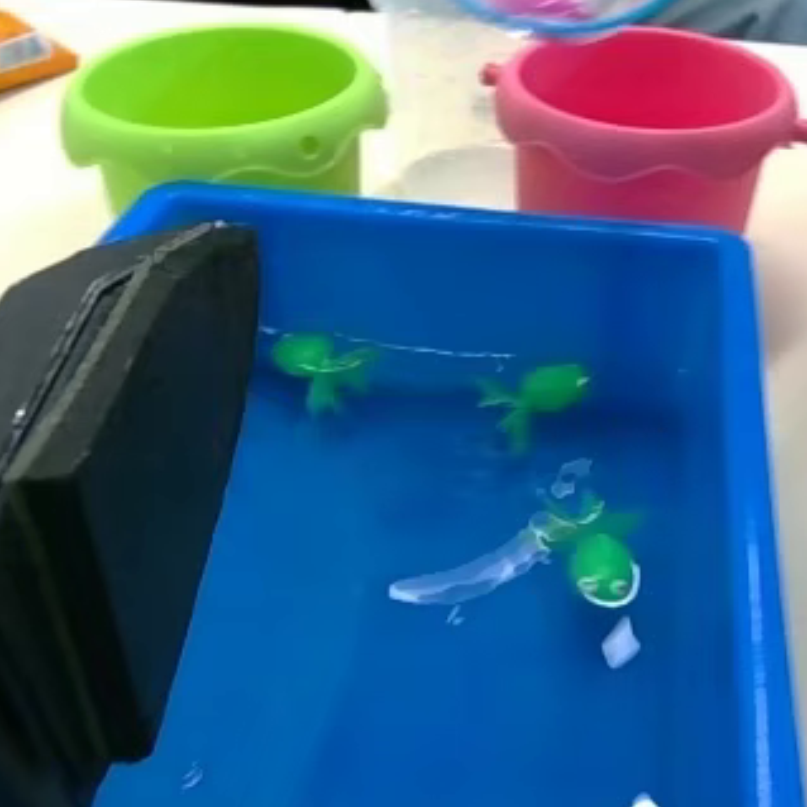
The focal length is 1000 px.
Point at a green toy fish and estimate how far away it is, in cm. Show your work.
Position in the image: (302, 355)
Opposite edges: (274, 363), (365, 386)
Span in the image = sqrt((365 - 274)^2 + (386 - 363)^2) = 94 px
Real span ≈ 3.1 cm
Depth = focal length * real span / span in the image = 1000 * 3.1 / 94 = 33.0 cm
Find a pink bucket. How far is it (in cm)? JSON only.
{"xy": [664, 147], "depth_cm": 33.2}
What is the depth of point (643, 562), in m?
0.266
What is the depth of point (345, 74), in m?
0.376
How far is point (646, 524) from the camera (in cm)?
27.8
